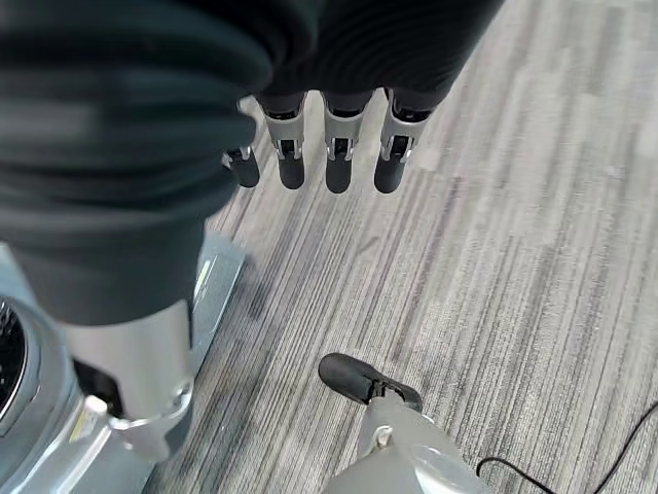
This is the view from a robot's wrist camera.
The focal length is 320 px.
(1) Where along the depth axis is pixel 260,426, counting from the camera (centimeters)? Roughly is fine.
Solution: 60 centimeters.
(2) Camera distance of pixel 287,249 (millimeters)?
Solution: That's 656 millimeters.
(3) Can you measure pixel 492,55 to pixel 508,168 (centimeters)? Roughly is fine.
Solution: ~25 centimeters
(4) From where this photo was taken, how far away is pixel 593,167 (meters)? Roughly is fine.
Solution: Maybe 0.58 meters.
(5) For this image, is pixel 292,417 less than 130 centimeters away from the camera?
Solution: Yes.
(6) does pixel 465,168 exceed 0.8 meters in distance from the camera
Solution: No.
